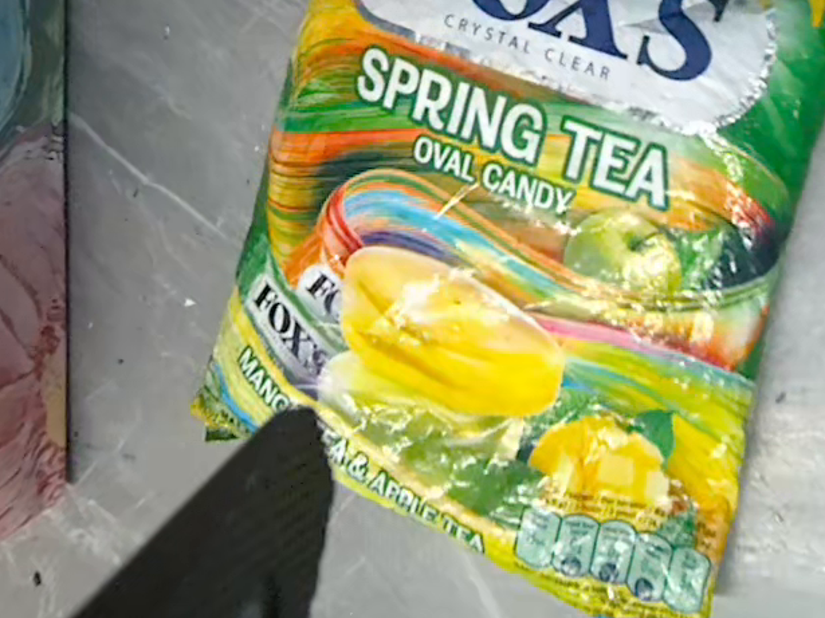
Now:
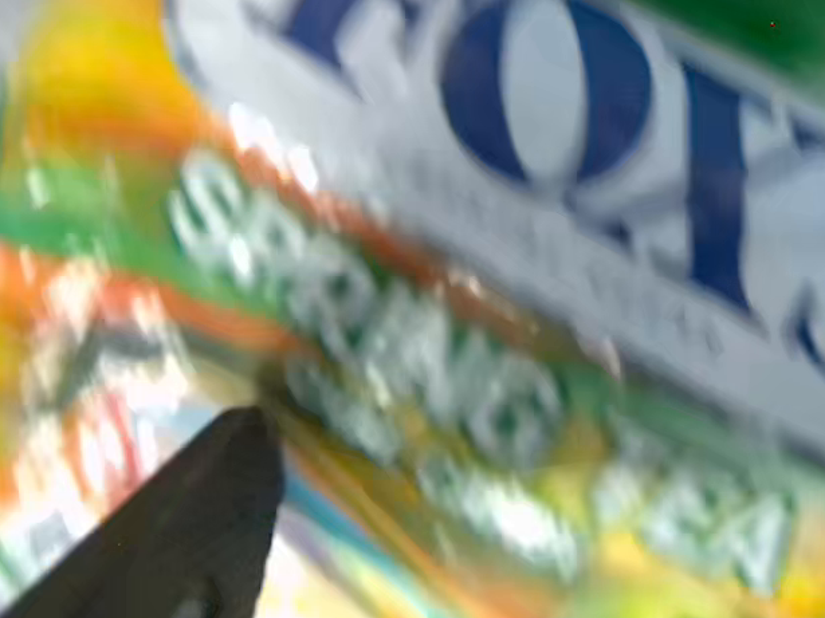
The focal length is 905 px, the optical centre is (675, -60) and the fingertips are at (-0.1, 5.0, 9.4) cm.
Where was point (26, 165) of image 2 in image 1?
[301, 92]
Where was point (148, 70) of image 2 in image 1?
[347, 20]
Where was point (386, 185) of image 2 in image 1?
[450, 34]
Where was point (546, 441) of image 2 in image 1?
[541, 145]
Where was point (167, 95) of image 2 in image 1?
[356, 28]
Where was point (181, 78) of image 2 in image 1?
[360, 17]
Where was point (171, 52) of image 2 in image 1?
[354, 6]
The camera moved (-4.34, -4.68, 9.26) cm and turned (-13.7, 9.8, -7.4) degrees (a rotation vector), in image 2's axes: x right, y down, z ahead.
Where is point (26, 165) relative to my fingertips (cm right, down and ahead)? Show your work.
In image 1: (301, 92)
Lens distortion: small
Corrected for the turn = (301, 92) rotated by (13.7, -9.8, 7.4) degrees = (102, -186)
Disparity in y = -186 - 165 = -351 px
Pixels from centre = -186 - (-60) = -126 px
Depth = (focal length × move down - pixels from centre × move ahead) / disparity = (905 × (-4.68) - (-126) × 9.26) / (-351) = (-4235.4 - (-1166.76)) / (-351) = -3068.64 / (-351) = 8.7 cm
Right of the camera ≈ -6.3 cm
Down from the camera ≈ 2.0 cm
Offset = (right, down, depth) - fingertips = (-6.3, 2.0, 8.7) - (-0.1, 5.0, 9.4) = (-6.2, -3.0, -0.7) cm
Would the fingertips close on that exact spot? no
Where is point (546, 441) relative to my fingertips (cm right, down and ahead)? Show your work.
In image 1: (541, 145)
Lens distortion: small
Corrected for the turn = (541, 145) rotated by (13.7, -9.8, 7.4) degrees = (370, -100)
Disparity in y = -100 - 441 = -541 px
Pixels from centre = -100 - (-60) = -40 px
Depth = (focal length × move down - pixels from centre × move ahead) / disparity = (905 × (-4.68) - (-40) × 9.26) / (-541) = (-4235.4 - (-370.4)) / (-541) = -3865 / (-541) = 7.1 cm
Right of the camera ≈ -1.0 cm
Down from the camera ≈ 3.7 cm
Offset = (right, down, depth) - fingertips = (-1.0, 3.7, 7.1) - (-0.1, 5.0, 9.4) = (-0.9, -1.3, -2.3) cm
Would the fingertips close on that exact spot? no
